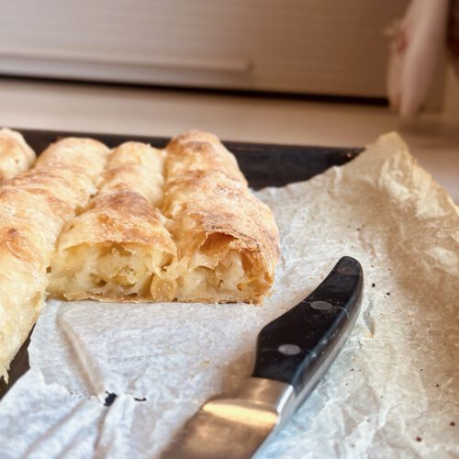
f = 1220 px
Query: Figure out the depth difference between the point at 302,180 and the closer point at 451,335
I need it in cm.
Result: 22.9 cm
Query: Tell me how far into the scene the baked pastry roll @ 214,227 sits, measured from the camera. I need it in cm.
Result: 69.2 cm
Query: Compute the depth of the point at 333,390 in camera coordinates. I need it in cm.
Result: 61.1 cm
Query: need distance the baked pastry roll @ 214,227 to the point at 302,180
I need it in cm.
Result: 21.0 cm
